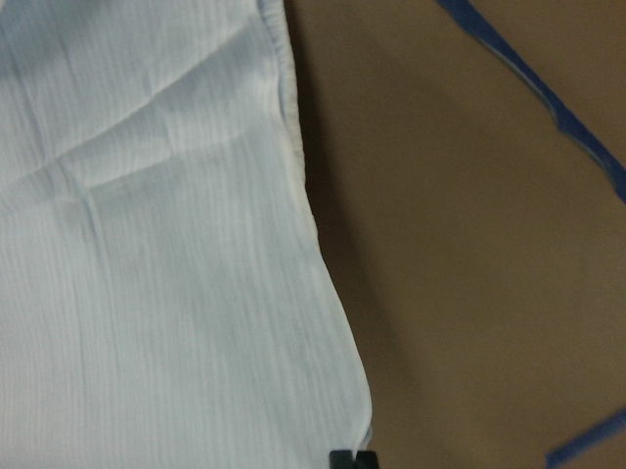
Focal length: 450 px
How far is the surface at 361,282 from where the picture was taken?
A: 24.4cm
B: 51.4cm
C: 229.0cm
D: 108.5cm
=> A
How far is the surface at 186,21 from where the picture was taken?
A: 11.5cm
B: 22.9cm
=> B
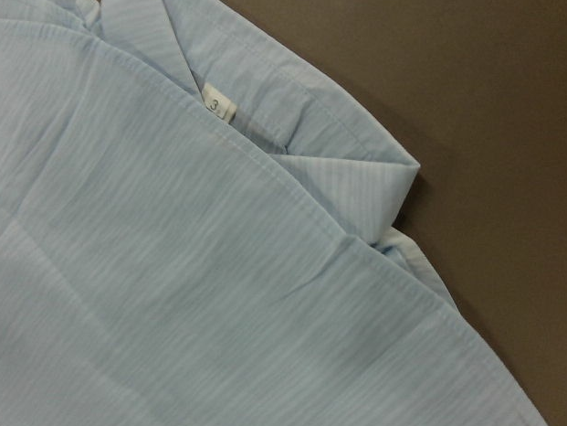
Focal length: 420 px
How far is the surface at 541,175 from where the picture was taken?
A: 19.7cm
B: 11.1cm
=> A
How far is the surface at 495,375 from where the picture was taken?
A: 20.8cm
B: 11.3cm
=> A
